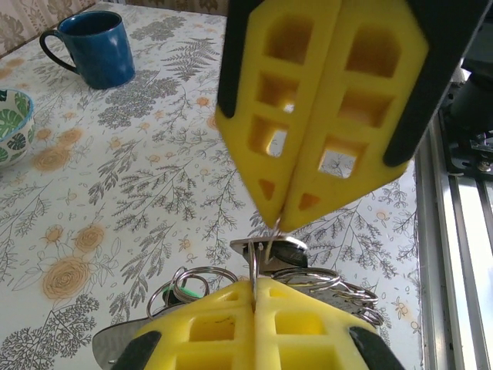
end effector lateral offset to the leaf-patterned bowl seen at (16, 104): 29.6 cm to the left
the blue mug lateral side relative to the gripper: left
axial distance tip to the leaf-patterned bowl: 31.0 cm
